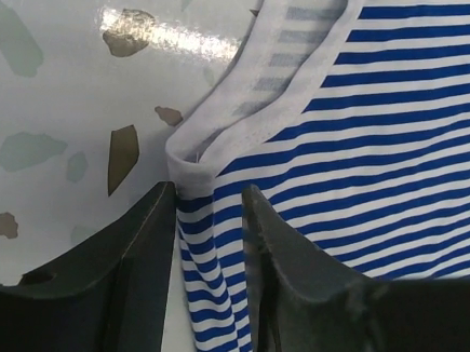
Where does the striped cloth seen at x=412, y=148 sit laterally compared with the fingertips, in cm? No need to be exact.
From here, 10 cm to the right.
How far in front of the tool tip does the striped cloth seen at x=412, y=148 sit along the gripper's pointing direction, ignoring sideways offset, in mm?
Looks like 46 mm.
